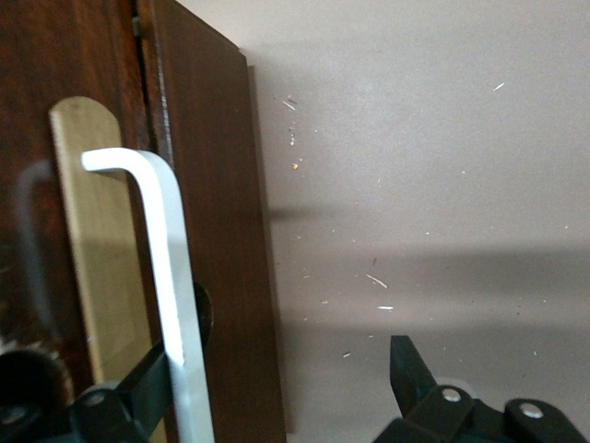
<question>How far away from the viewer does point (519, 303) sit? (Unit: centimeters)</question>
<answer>23.4 centimeters</answer>
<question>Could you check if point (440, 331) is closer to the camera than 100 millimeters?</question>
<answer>no</answer>
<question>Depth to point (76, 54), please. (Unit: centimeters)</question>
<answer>13.2 centimeters</answer>
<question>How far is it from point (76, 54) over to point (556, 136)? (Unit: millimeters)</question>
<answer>255 millimeters</answer>
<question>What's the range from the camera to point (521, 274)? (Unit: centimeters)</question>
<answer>23.2 centimeters</answer>
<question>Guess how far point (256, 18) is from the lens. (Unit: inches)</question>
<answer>10.4 inches</answer>
